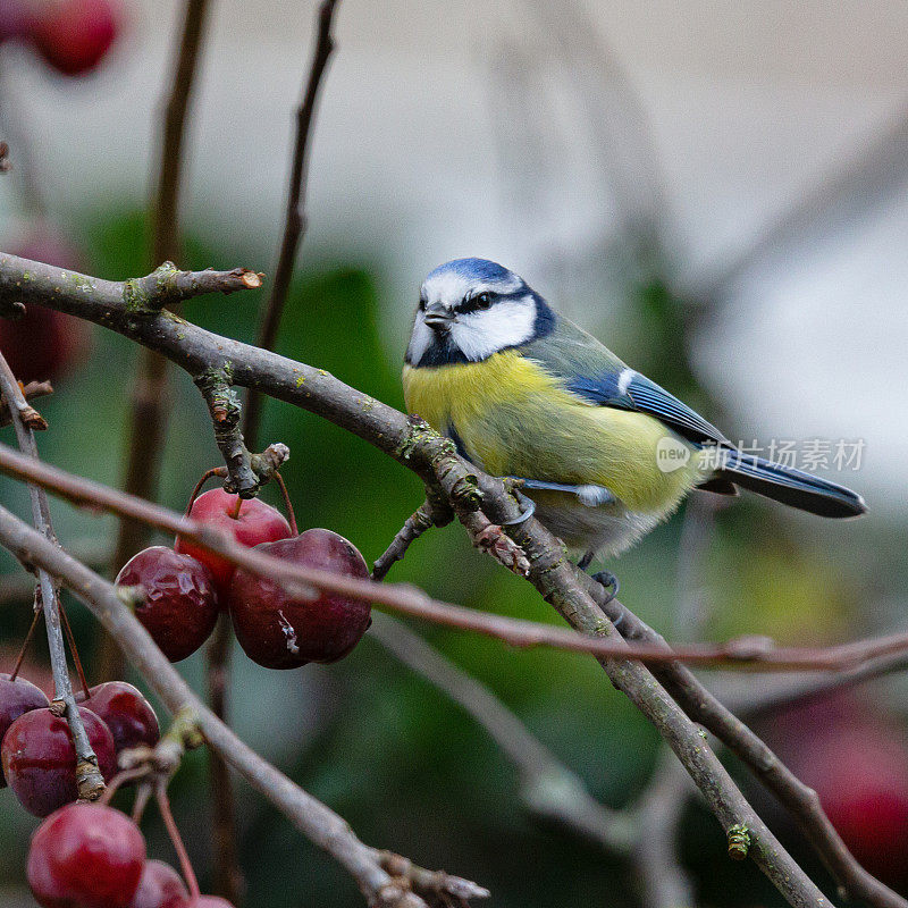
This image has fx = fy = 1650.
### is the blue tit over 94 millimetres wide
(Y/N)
N

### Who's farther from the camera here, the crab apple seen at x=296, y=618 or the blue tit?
The blue tit

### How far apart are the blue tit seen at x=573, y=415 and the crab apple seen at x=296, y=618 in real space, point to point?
144 millimetres

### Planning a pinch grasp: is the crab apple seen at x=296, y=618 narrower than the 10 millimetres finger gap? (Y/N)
N

